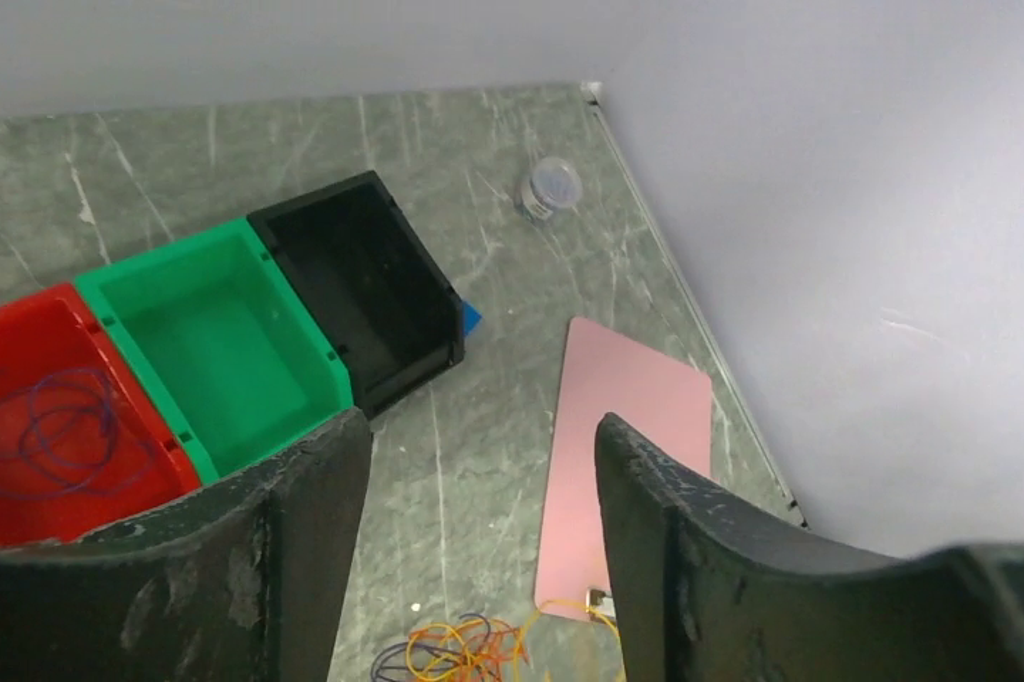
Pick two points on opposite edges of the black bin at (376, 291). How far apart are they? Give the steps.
Actual size ≈ 18.1 cm
Edge pixels: (315, 192), (425, 381)
Size in the image = √((425 - 315)² + (381 - 192)²) = 219 px
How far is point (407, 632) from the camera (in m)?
0.495
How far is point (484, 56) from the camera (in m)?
0.678
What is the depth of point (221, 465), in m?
0.464
